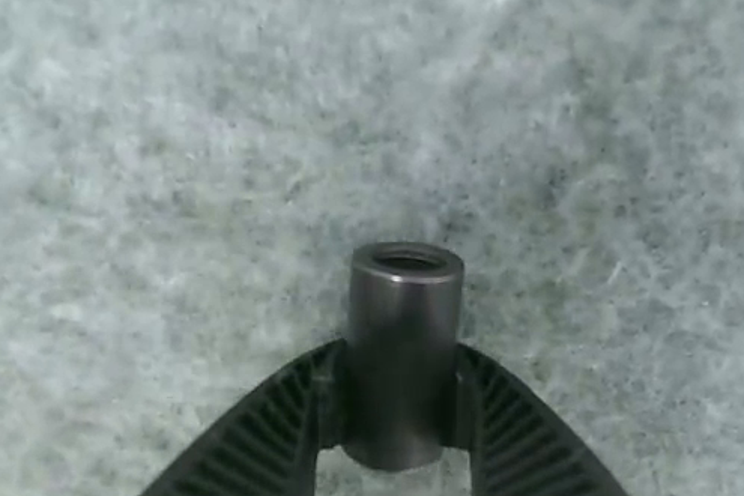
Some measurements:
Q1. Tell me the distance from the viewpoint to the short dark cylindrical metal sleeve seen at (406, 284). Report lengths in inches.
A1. The short dark cylindrical metal sleeve seen at (406, 284) sits about 4.3 inches away.

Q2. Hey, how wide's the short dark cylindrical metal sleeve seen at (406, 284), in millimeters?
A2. Around 19 millimeters, I'd say.

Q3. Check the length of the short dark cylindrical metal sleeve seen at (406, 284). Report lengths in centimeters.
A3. I'd put the short dark cylindrical metal sleeve seen at (406, 284) at 4.0 centimeters.

